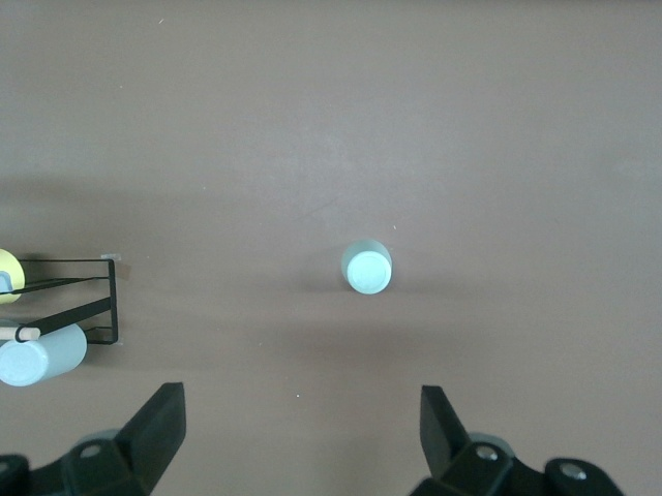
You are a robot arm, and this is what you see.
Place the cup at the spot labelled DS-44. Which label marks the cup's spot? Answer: DS-44
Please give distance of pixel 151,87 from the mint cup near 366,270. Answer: 0.412 metres.
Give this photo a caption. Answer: A pale blue cylindrical object stands alone on a plain surface in front of a black gripper.
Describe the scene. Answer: A pale blue cylindrical object stands on a plain greyish surface, with two black gripper fingers at the bottom edge. On the left, a black wire rack sits beside another pale blue cylinder and a yellow item, partly cut off by the frame.
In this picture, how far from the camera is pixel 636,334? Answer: 0.587 metres.
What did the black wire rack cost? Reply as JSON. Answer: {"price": null, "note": "can't tell from the photo"}
